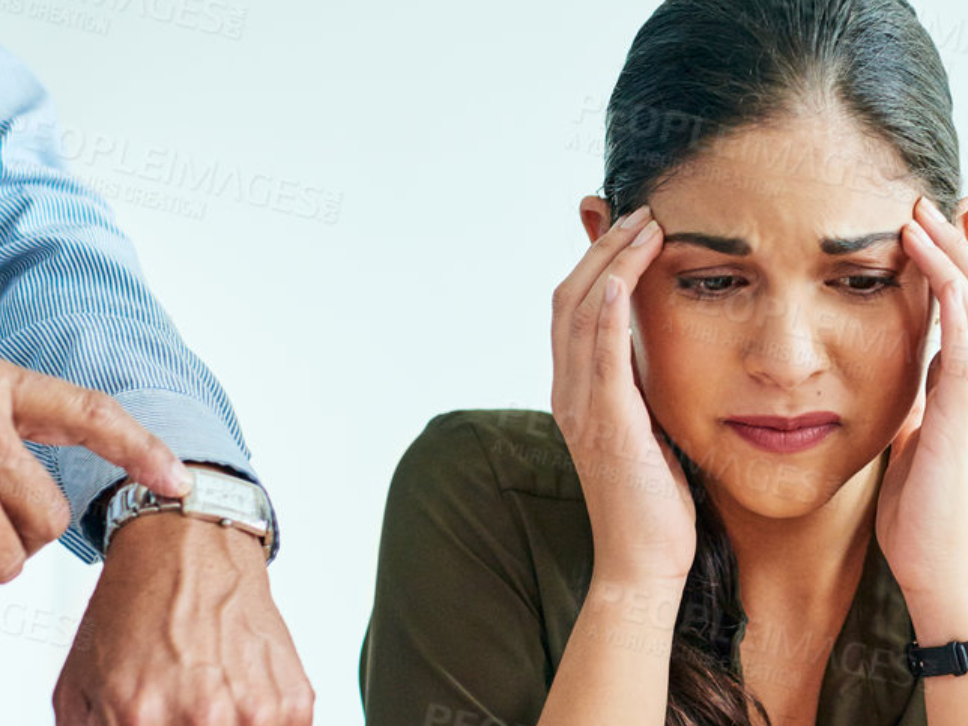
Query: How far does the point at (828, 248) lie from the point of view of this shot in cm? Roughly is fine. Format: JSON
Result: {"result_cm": 124}
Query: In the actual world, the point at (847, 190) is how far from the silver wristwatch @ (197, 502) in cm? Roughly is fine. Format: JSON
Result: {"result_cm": 39}
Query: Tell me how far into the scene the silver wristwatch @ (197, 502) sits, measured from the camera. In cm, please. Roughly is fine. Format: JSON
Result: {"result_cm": 106}
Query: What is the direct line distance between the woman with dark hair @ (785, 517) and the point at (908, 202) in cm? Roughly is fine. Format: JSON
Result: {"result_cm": 18}
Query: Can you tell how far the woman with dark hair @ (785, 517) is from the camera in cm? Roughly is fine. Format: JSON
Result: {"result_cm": 134}
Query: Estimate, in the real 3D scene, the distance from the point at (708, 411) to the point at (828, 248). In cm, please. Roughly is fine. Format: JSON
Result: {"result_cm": 11}
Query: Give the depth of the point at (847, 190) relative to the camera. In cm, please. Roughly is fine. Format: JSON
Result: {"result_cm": 126}
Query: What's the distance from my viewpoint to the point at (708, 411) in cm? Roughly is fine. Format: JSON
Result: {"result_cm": 129}
